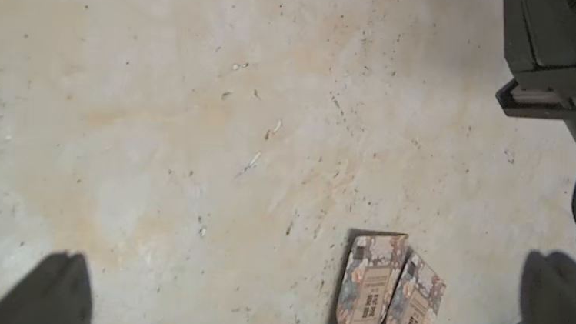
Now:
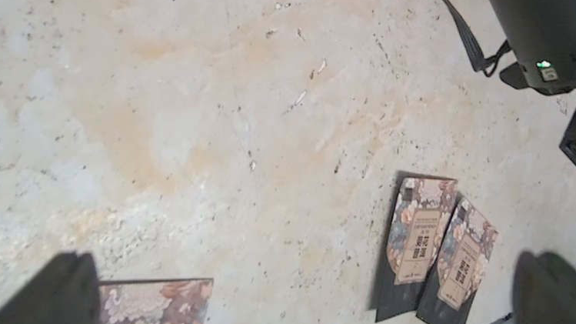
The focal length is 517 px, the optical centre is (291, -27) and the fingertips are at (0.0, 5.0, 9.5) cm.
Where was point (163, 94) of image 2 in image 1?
[111, 162]
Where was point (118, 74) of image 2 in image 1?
[63, 143]
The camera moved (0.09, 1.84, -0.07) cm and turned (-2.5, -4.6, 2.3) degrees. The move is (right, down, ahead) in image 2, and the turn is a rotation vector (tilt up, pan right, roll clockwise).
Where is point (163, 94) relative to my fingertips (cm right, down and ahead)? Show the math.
Same point in image 1: (111, 162)
Lens distortion: small, but non-square pixels can throw off triangulation
Estimated depth ≈ 23.4 cm
Right of the camera ≈ -5.8 cm
Down from the camera ≈ 5.1 cm
From the fingertips = (right, down, depth) − fingertips = (-5.8, 5.1, 23.4) − (0.0, 5.0, 9.5) = (-5.8, 0.1, 13.9) cm
Between the fingers? no
